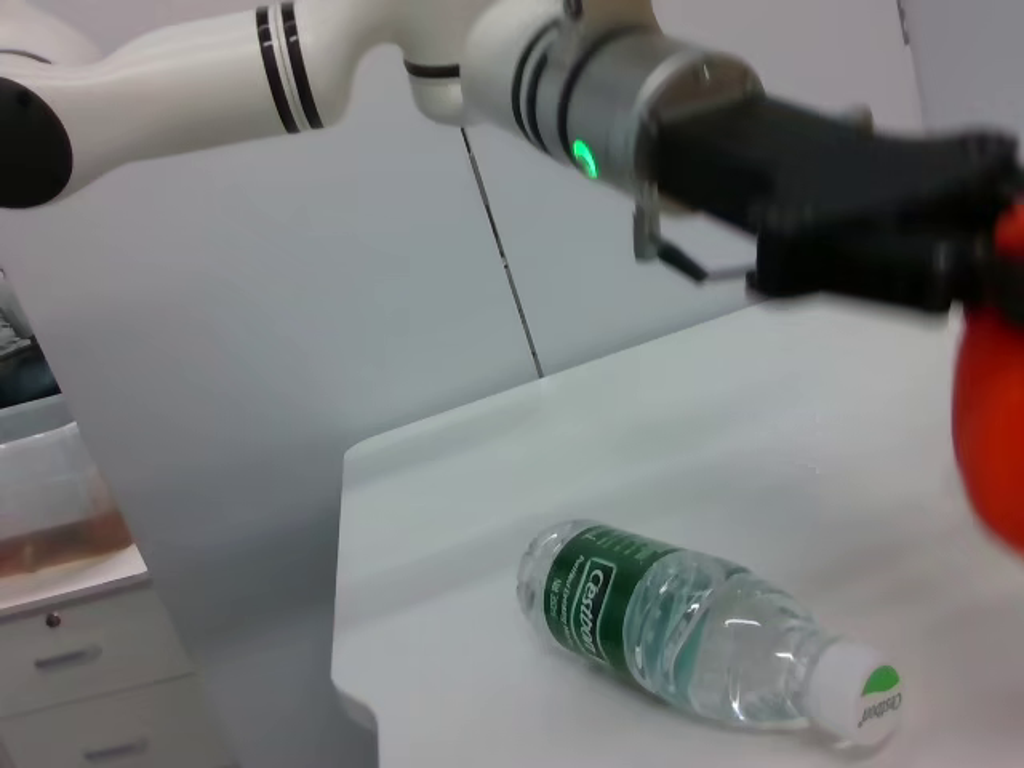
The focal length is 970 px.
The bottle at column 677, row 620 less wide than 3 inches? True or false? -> true
